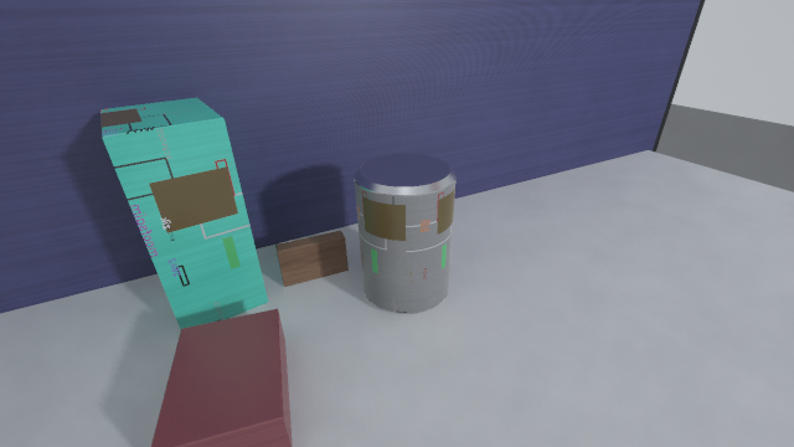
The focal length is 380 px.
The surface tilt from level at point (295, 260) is 90°.
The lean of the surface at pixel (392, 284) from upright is 0°.
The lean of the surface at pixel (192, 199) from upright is 0°.
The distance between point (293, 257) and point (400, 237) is 0.11 m.
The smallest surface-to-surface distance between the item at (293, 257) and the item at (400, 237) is 0.02 m.
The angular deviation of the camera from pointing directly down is 61°.
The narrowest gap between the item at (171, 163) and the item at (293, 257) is 0.02 m.
